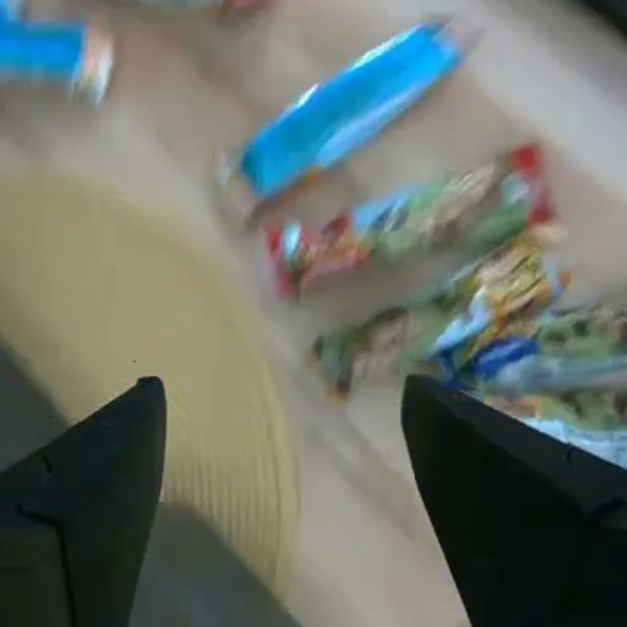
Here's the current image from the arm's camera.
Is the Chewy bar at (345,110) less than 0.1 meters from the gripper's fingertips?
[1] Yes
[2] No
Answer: [2] No
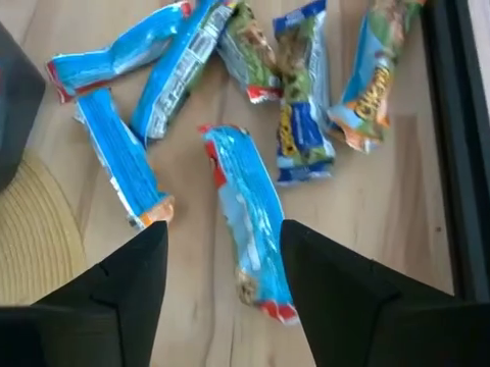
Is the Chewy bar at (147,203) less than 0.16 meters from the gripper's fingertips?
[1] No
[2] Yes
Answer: [2] Yes
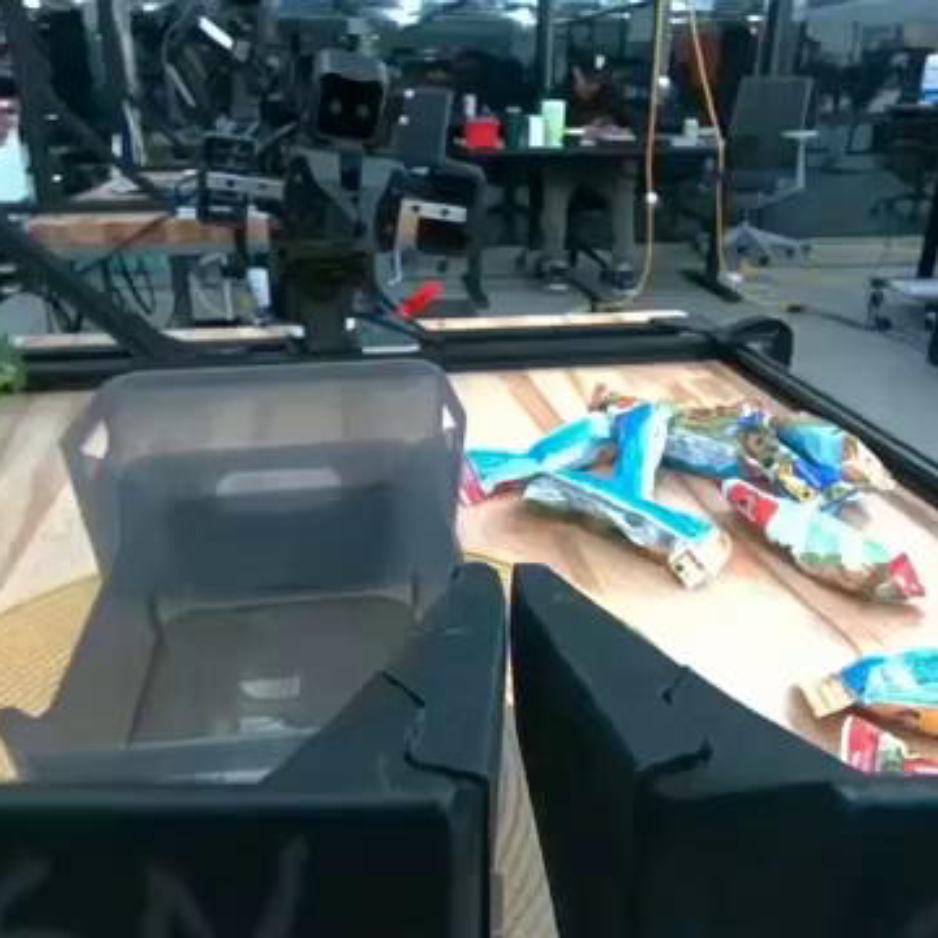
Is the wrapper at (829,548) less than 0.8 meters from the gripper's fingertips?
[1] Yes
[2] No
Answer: [1] Yes
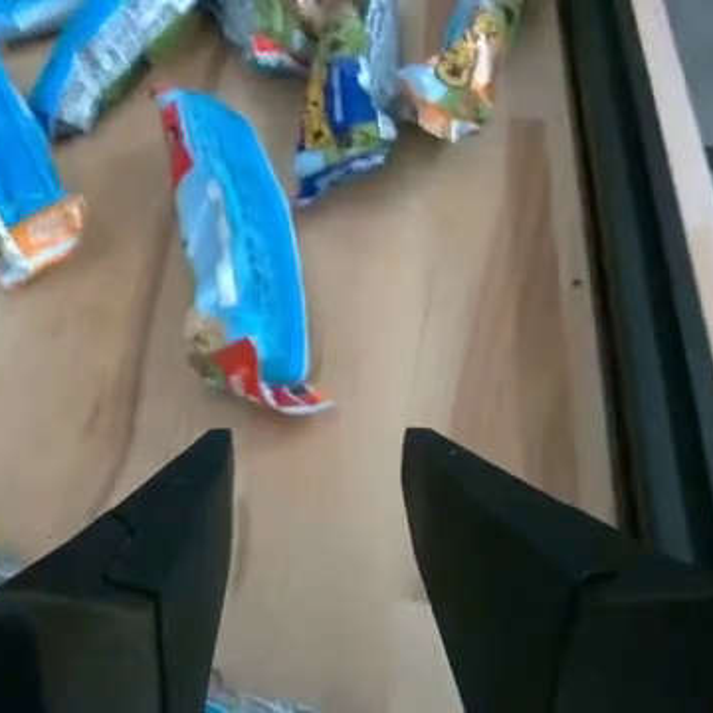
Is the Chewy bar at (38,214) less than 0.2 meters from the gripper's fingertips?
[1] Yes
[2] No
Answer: [1] Yes
